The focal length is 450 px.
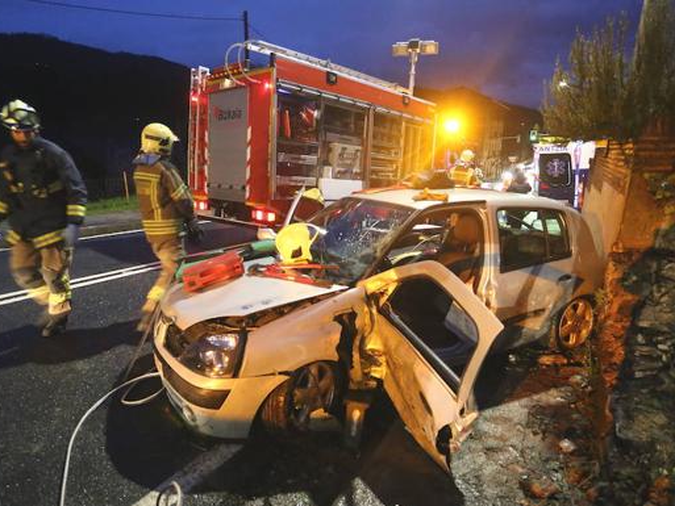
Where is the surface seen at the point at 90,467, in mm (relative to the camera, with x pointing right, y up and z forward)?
(-1342, -1163, 2436)

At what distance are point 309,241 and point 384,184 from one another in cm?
601

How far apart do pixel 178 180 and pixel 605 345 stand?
13.4 feet

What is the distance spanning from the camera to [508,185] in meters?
8.71

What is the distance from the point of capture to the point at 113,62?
190 feet

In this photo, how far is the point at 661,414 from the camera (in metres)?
2.80

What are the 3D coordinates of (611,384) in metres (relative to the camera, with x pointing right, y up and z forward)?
(1.94, -0.93, 3.26)

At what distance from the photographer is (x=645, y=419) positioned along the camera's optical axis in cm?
276

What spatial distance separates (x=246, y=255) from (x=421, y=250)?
1559 millimetres

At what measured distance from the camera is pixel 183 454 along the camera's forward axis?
8.46ft

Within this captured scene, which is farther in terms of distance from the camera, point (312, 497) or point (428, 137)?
point (428, 137)

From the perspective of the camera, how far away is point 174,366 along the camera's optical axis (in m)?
2.48

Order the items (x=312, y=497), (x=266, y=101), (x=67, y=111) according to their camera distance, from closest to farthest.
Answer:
(x=312, y=497)
(x=266, y=101)
(x=67, y=111)

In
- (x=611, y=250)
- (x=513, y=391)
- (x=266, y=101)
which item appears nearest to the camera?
(x=513, y=391)

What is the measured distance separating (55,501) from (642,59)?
5.81m

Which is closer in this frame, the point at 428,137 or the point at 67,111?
the point at 428,137

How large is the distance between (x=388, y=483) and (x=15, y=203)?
12.6 feet

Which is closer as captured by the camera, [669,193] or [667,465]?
[667,465]

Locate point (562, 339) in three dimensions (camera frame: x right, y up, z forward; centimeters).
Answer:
(199, -77, 405)

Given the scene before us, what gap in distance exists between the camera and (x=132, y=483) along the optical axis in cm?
235

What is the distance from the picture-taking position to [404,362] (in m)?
2.51

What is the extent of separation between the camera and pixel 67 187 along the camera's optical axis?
3.99 m

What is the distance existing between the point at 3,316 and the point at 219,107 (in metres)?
4.41
